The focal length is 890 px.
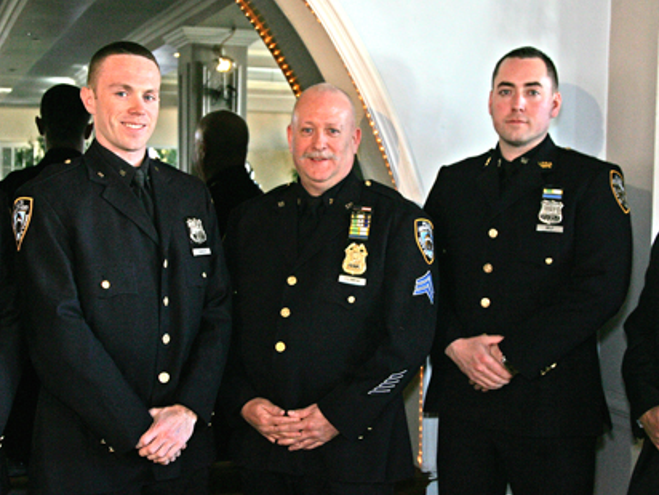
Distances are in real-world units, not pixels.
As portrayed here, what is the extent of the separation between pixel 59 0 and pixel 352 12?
0.97 metres

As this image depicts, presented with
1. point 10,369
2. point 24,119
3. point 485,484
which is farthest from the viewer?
point 24,119

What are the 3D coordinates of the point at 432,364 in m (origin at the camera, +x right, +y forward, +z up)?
(0.30, 2.57, -0.34)

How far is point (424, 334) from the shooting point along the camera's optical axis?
89.2 inches

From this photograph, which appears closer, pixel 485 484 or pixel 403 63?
pixel 485 484

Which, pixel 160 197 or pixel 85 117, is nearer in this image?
pixel 160 197

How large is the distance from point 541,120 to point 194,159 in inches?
49.3

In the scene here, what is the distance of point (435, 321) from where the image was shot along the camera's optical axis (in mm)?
2348

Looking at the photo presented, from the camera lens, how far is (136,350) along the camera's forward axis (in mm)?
2099

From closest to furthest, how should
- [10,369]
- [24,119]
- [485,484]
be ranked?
[10,369] < [485,484] < [24,119]

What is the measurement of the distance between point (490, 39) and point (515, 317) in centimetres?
108

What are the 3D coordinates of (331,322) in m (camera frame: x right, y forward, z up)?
(0.01, 2.26, -0.19)

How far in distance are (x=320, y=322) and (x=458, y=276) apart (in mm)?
471

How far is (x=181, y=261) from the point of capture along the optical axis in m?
2.18

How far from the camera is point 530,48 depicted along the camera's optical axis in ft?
8.20

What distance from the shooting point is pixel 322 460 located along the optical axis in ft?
7.33

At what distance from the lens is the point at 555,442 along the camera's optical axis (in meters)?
2.38

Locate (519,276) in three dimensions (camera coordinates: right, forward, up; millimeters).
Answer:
(515, 2414, -78)

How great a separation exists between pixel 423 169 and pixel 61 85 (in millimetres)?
1219

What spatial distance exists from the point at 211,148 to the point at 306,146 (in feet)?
2.95

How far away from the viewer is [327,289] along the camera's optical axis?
227 centimetres

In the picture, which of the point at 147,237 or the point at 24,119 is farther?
the point at 24,119

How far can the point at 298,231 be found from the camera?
7.78 ft
